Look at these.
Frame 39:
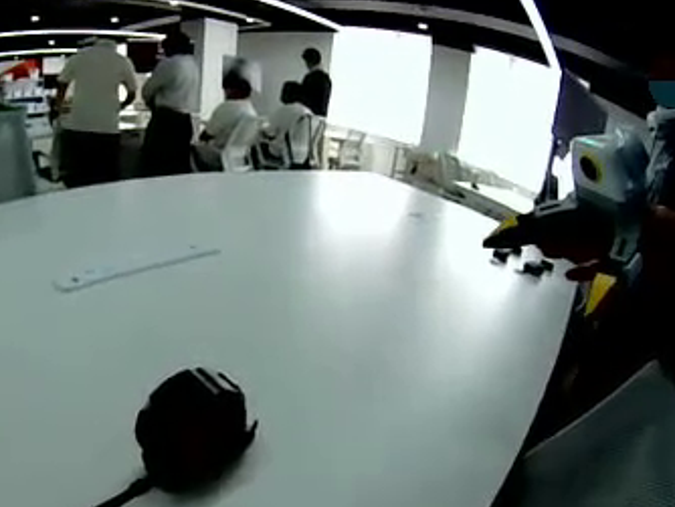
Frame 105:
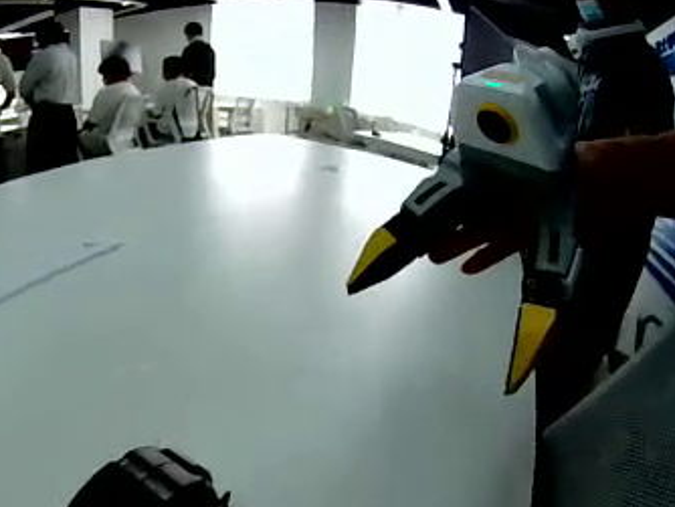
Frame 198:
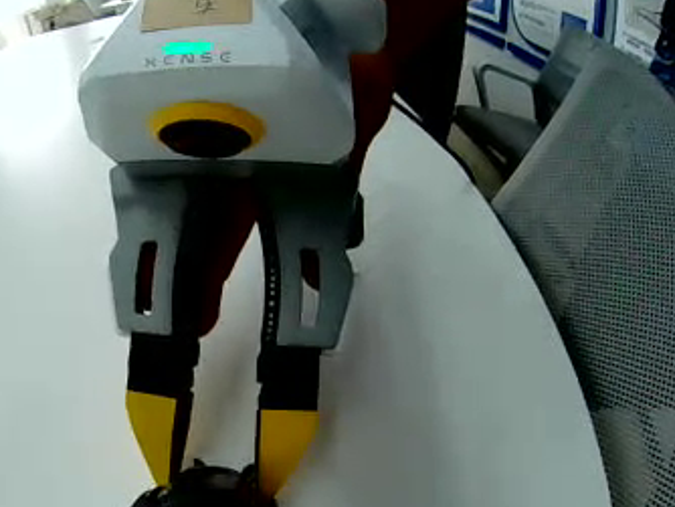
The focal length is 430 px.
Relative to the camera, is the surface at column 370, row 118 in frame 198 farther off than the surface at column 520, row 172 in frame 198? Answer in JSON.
{"result": false}
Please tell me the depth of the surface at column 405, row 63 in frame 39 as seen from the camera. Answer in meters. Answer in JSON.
{"result_m": 5.64}
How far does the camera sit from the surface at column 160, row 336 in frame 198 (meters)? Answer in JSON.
{"result_m": 0.15}
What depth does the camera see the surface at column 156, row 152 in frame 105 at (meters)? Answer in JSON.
{"result_m": 1.24}
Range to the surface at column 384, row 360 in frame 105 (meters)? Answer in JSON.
{"result_m": 0.42}
